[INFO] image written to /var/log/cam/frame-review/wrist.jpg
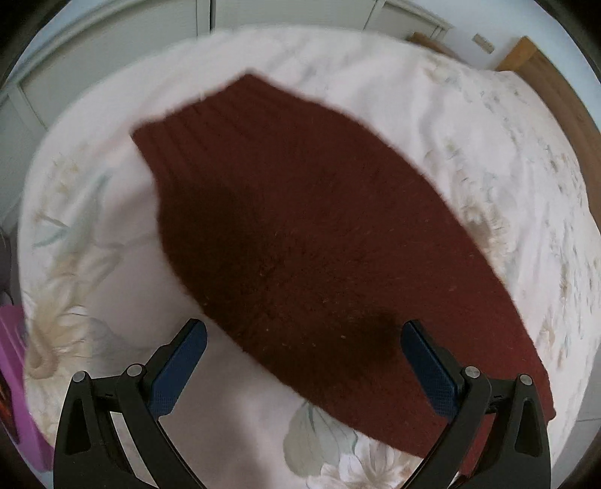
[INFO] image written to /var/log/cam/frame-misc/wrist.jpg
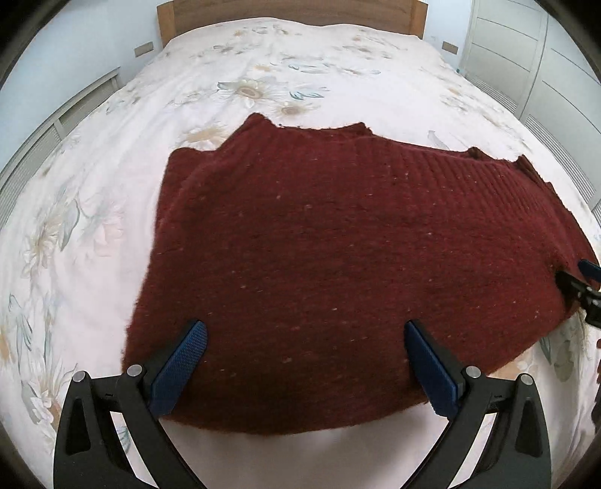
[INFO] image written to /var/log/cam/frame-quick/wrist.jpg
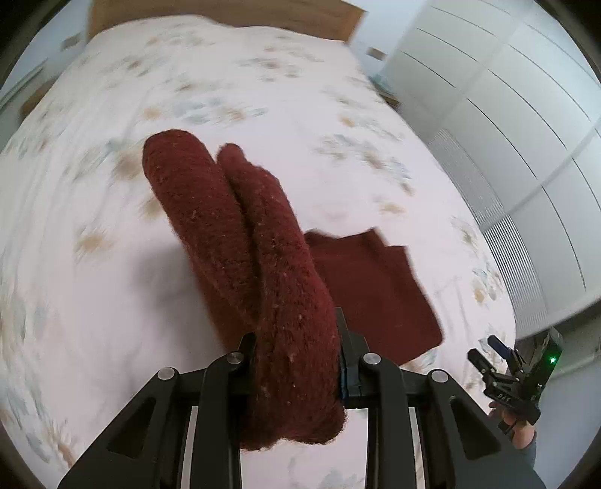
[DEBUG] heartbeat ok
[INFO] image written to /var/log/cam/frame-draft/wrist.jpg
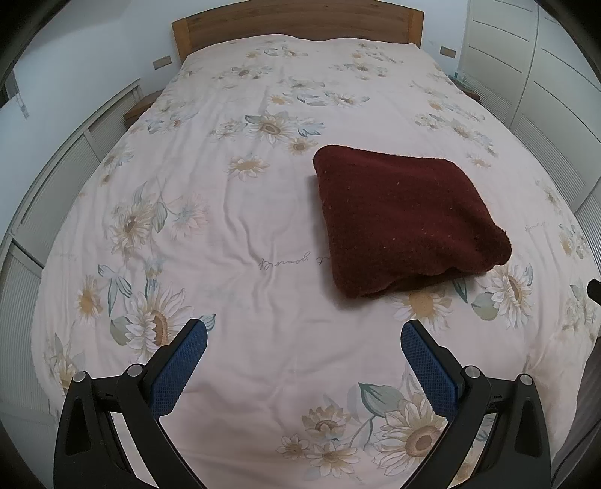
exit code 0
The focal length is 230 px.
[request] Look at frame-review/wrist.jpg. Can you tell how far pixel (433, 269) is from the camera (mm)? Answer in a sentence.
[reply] I'd estimate 164 millimeters.
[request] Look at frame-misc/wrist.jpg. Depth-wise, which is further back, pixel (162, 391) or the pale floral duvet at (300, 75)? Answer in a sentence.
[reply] My answer is the pale floral duvet at (300, 75).
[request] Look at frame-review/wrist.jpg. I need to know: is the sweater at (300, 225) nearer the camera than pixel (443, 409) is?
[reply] Nope
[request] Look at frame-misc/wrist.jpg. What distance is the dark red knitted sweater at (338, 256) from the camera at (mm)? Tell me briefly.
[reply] Around 117 millimeters.
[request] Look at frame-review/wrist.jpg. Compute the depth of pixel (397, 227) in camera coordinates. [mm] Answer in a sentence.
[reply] The depth is 165 millimeters.
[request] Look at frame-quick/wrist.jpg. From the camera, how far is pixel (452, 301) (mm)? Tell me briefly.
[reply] Somewhere near 452 millimeters.
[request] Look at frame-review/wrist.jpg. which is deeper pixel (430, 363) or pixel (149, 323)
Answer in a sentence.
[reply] Pixel (149, 323) is more distant.
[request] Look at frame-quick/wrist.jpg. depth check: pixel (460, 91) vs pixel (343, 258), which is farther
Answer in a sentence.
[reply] Pixel (460, 91) sits farther back.
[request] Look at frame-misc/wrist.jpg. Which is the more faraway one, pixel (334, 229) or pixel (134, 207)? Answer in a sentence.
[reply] Pixel (134, 207), it's more distant.
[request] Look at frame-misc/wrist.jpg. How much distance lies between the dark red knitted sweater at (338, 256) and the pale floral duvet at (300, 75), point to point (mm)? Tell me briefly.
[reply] Straight line: 426 millimeters.
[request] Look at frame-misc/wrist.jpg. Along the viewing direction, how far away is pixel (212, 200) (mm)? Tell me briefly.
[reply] Close to 129 millimeters.
